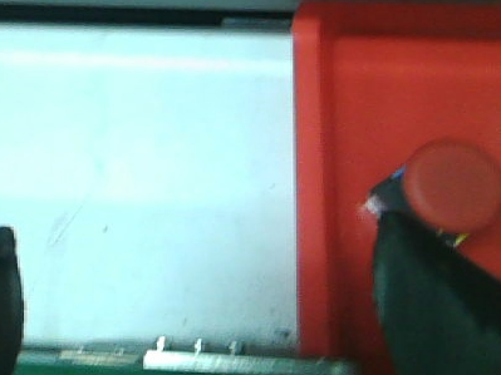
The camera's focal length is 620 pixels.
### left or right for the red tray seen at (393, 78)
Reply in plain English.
Confirmed: right.

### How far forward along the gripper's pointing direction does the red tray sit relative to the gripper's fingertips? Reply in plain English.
220 millimetres forward.

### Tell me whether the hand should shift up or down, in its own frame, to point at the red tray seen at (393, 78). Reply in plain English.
Go down.

